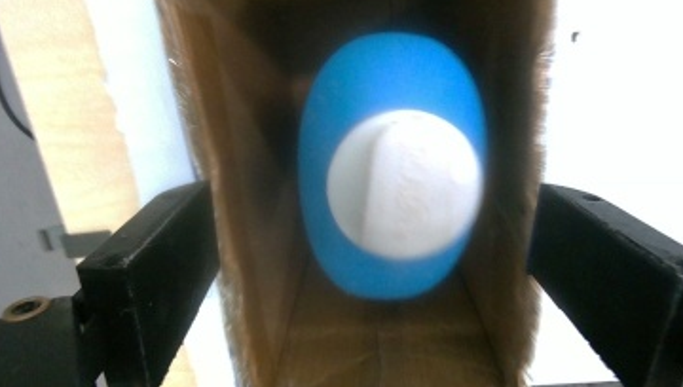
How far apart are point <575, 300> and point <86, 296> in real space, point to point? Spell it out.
nine centimetres
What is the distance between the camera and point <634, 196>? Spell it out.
twenty-eight centimetres
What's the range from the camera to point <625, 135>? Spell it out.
twenty-seven centimetres
